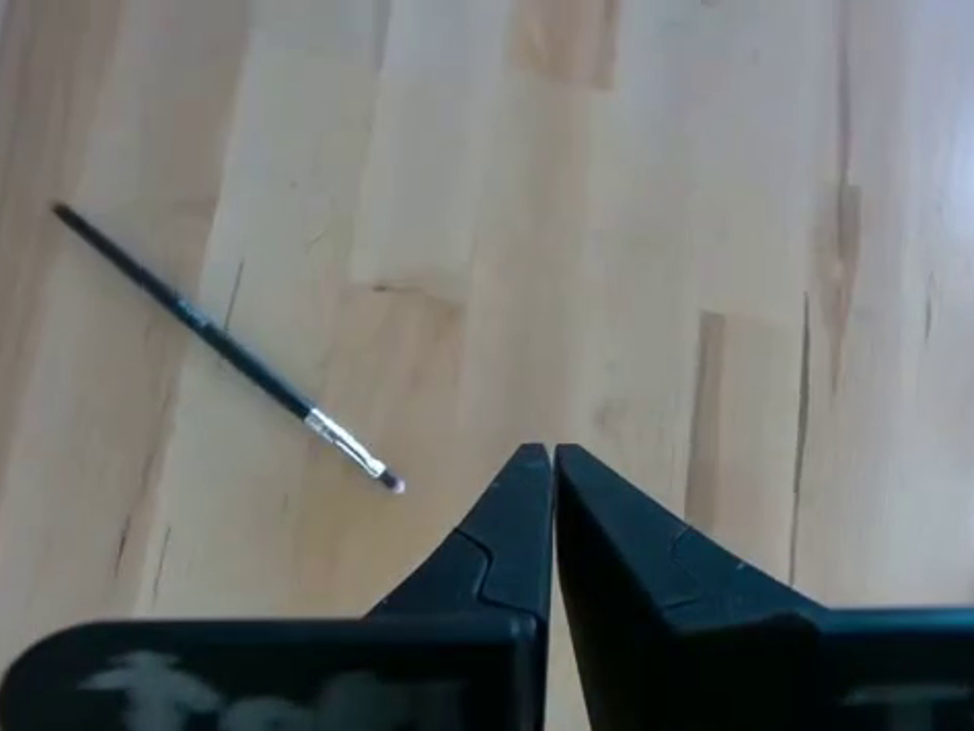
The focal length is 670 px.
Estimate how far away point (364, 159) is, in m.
0.24
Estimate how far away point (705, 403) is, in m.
0.25
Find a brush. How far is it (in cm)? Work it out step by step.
Location: (216, 337)
Edges: (58, 204), (401, 492)
Apparent size = √((401 − 58)² + (492 − 204)²) = 448 px
Real size ≈ 14.8 cm
Depth = focal length × real size ÷ apparent size = 670 × 14.8 ÷ 448 = 22.1 cm
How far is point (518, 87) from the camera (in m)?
0.25
